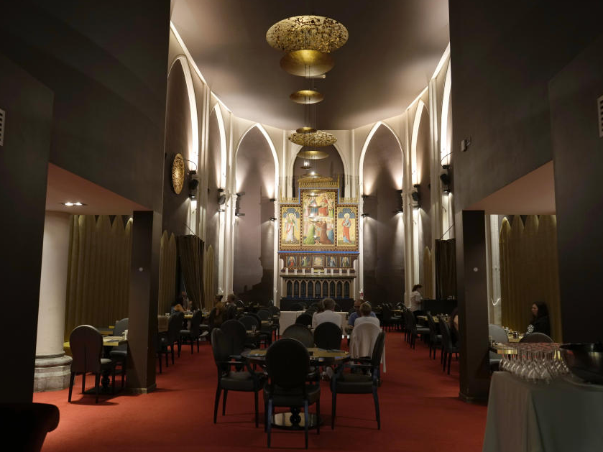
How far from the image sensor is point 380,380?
7288mm

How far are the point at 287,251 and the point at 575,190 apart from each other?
609 inches

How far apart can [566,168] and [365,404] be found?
12.2 ft

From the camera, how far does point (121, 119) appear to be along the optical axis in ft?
19.5

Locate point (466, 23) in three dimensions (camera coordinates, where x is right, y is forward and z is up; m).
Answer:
(2.20, 6.68, 2.69)

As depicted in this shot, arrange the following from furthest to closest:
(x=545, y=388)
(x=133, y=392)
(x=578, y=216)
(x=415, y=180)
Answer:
(x=415, y=180)
(x=133, y=392)
(x=578, y=216)
(x=545, y=388)

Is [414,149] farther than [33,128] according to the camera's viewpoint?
Yes

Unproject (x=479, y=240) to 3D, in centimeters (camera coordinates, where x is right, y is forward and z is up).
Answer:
(234, 657, -19)

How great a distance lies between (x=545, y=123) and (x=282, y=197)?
15269 mm

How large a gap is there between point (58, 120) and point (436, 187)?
10.7 meters

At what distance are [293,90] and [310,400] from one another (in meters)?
11.7

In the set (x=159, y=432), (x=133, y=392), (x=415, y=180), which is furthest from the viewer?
(x=415, y=180)

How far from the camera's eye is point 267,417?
14.9 ft

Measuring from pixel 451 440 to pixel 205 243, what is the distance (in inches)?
413

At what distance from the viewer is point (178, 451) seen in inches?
168

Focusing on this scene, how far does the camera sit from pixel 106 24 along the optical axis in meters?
5.59

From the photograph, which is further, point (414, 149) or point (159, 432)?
point (414, 149)

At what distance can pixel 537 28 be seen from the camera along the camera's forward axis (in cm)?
448

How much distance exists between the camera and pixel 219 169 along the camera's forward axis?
16164 millimetres

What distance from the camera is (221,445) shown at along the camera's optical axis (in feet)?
14.5

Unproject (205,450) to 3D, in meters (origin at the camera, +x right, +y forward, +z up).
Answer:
(-0.82, 4.28, -1.91)

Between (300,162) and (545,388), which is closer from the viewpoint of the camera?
(545,388)

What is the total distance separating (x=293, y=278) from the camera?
18270mm
